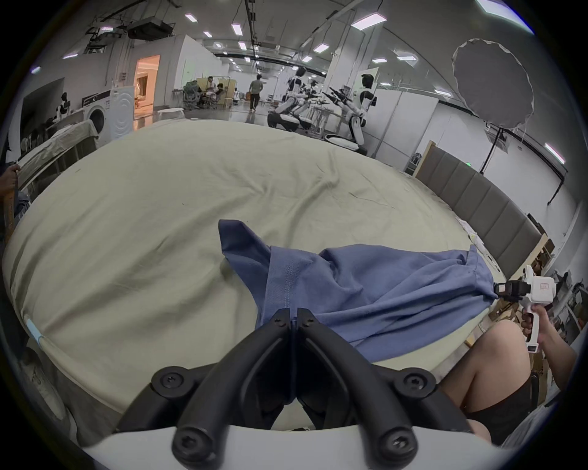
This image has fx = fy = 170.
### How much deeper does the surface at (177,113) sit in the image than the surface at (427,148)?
around 7.7in

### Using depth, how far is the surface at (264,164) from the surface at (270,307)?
around 14.5in

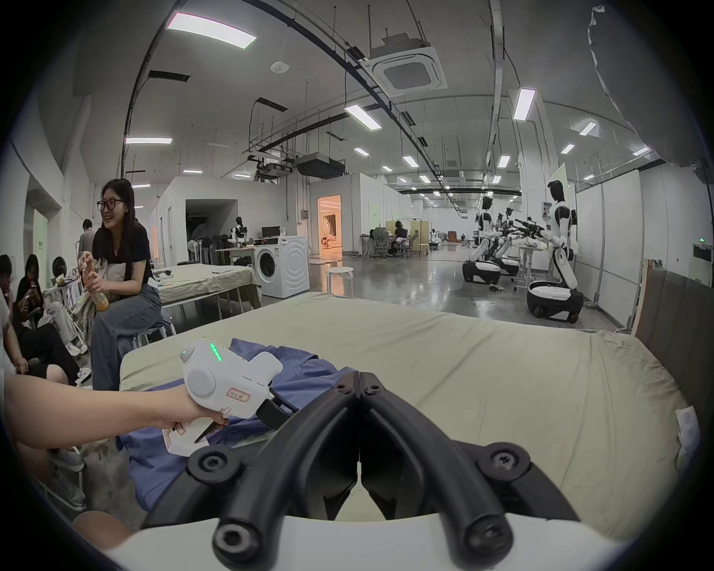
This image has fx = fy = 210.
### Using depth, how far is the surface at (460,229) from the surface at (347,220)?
around 175.3in

